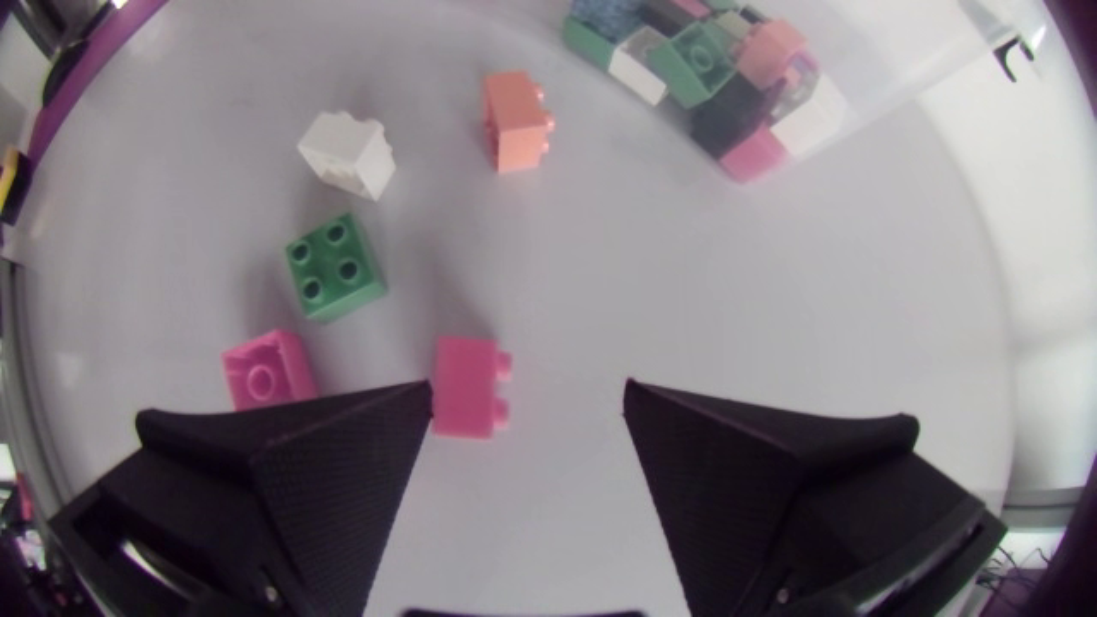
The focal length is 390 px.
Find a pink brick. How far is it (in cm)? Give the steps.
Location: (468, 384)
Edge pixels: (467, 438), (474, 337)
Span in the image = √((474 − 467)² + (438 − 337)²) = 101 px
Physical span ≈ 3.1 cm
Distance from the camera = focal length × physical span ÷ span in the image = 390 × 3.1 ÷ 101 = 12.0 cm
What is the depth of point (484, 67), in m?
0.18
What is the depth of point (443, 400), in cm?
11.3
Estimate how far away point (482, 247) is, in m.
0.16
